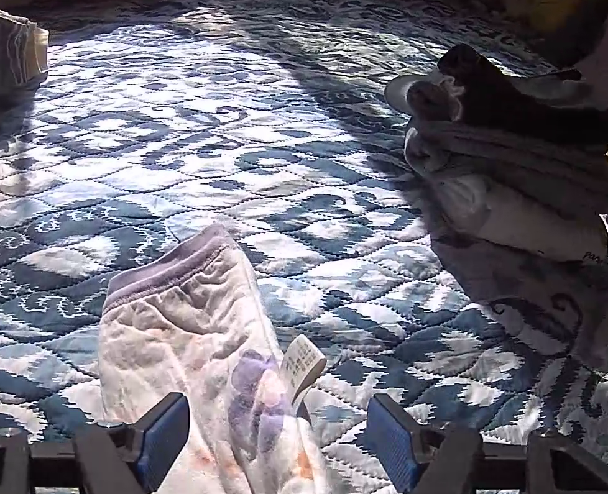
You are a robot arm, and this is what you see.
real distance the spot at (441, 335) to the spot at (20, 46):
0.605 m
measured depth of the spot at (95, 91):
0.539 m
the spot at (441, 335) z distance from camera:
0.333 m
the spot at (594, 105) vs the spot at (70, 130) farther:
The spot at (70, 130)
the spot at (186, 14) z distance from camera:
0.858 m
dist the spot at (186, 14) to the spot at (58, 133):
0.545 m
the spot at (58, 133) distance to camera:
0.448 m
